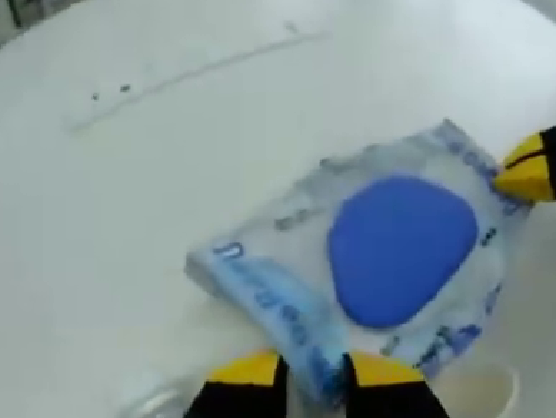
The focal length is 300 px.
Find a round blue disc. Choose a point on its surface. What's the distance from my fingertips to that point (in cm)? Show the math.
Where the fingertips would meet: at (306, 342), depth ≈ 12.4 cm
Round blue disc: at (403, 235), depth ≈ 16.5 cm
Forward = object depth - fingertip depth = 16.5 - 12.4 = 4.1 cm
Right of the fingertips ≈ 5.4 cm
Down from the fingertips ≈ -4.5 cm
Total distance = √(forward² + right² + down²) = √(4.1² + 5.4² + (-4.5)²) = 8.1 cm
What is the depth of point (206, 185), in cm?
18.4
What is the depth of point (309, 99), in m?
0.236
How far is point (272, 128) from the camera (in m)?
0.214
